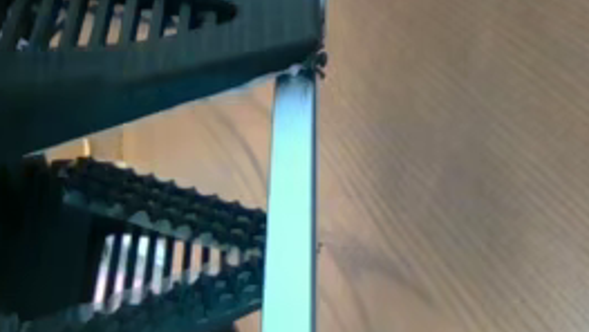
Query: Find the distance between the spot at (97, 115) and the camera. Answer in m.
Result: 0.113
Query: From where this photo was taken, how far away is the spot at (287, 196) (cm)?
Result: 11.1
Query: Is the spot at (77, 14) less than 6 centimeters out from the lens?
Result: no
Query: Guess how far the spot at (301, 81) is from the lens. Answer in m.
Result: 0.125
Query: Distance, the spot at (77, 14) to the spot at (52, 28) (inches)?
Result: 0.2
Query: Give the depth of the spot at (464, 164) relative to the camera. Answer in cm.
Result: 34.6
